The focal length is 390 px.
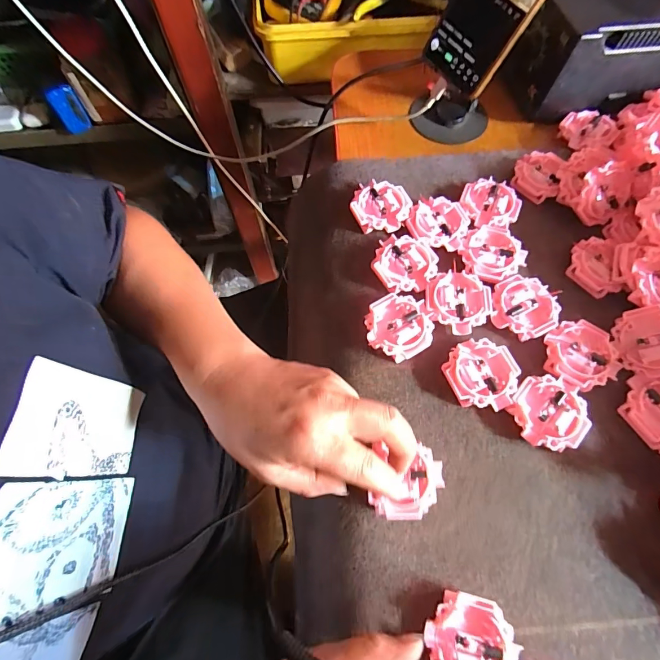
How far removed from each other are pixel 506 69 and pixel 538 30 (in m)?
0.085

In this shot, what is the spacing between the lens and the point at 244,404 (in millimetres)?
246

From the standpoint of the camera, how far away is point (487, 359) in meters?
0.307

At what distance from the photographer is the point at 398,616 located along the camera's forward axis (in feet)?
0.823

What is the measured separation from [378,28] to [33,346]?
0.505 m

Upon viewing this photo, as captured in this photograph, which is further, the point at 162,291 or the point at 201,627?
the point at 201,627

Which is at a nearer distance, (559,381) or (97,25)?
(559,381)

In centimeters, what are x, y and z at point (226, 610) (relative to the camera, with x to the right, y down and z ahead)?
(-11.5, 31.3, 44.0)

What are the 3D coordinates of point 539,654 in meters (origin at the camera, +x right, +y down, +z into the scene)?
(0.130, 0.201, 0.245)

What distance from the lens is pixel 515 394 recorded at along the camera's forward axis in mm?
295

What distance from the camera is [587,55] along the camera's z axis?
1.164 ft

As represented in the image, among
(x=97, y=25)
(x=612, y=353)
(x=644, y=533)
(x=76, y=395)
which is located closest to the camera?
(x=76, y=395)

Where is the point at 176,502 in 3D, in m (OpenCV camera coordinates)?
(-0.141, 0.159, 0.363)

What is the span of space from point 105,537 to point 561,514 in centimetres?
32.8

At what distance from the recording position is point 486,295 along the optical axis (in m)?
0.326

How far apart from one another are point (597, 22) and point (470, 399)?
0.358 metres

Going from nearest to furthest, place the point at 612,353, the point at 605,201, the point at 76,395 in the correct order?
the point at 76,395 < the point at 612,353 < the point at 605,201

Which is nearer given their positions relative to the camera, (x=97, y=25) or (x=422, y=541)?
(x=422, y=541)

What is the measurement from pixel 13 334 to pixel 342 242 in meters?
0.251

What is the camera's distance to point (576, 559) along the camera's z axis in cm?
26.4

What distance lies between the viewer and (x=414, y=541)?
0.884 feet

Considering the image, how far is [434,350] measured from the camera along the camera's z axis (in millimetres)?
318

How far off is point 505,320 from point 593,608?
0.655 ft
